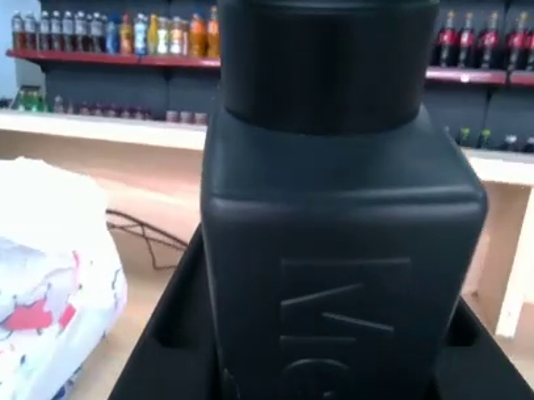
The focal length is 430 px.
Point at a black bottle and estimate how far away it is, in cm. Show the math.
Location: (337, 270)
Opposite edges: (202, 220), (483, 220)
Span in pixels = 483 - 202 = 281 px
Actual span ≈ 3.6 cm
Distance from the camera = focal length * actual span / span in pixels = 430 * 3.6 / 281 = 5.5 cm
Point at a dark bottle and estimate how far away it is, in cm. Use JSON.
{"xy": [469, 33], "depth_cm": 177.0}
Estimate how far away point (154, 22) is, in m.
1.913
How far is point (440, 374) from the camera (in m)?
0.076
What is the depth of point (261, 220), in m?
0.053
